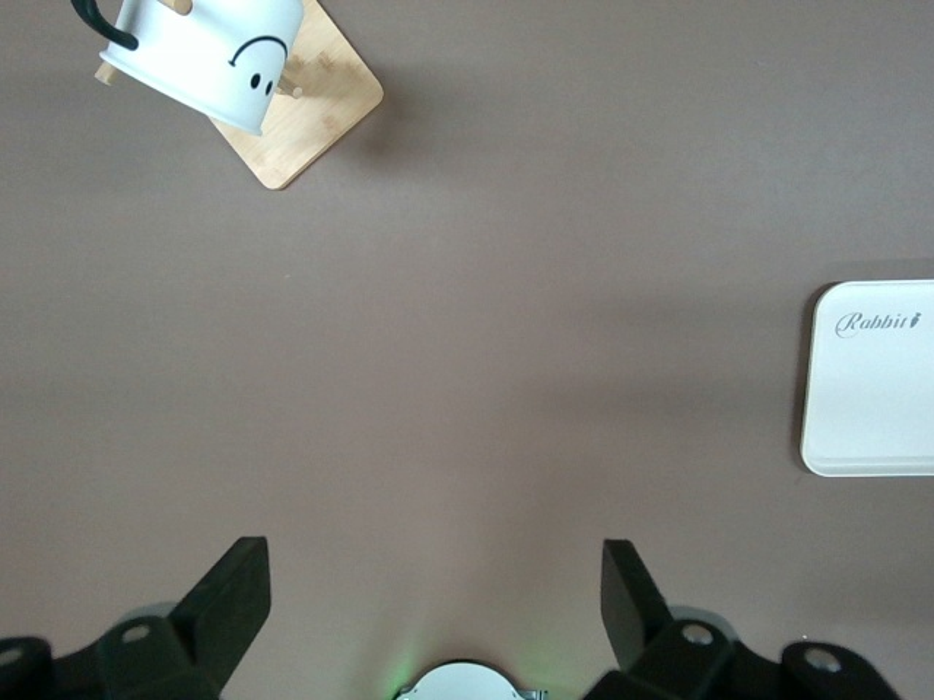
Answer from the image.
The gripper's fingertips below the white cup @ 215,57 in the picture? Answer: yes
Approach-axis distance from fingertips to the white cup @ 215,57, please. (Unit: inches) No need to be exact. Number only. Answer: 6
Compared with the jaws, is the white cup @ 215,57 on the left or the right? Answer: left
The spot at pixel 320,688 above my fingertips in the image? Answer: no
